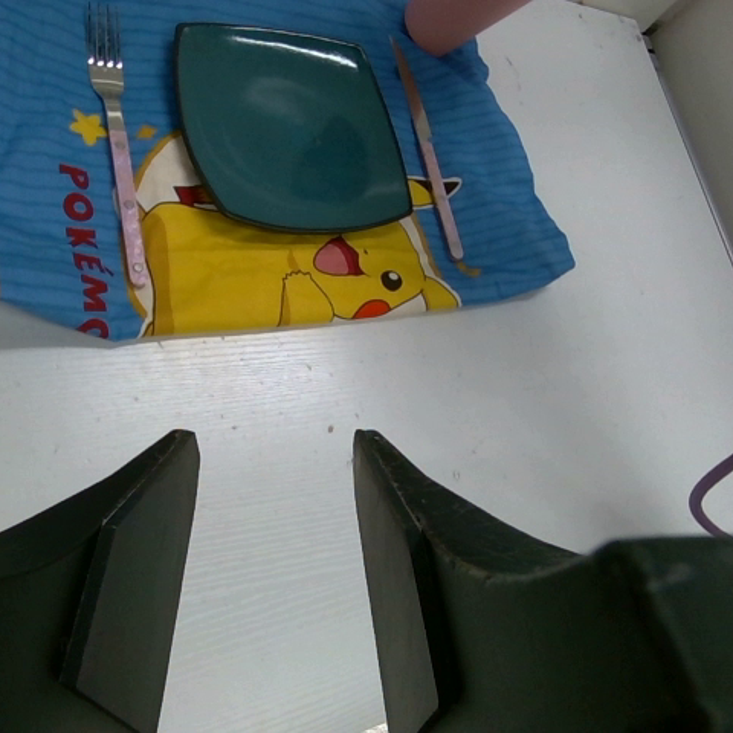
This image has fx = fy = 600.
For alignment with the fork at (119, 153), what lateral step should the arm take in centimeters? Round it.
left: 11 cm

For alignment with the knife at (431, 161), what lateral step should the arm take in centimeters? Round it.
right: 13 cm

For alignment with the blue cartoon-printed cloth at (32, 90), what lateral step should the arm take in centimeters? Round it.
left: 16 cm

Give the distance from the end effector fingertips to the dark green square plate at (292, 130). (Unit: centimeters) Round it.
approximately 37 cm

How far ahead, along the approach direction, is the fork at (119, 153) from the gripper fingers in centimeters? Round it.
approximately 29 cm

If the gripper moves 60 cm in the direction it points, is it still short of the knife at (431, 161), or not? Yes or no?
no

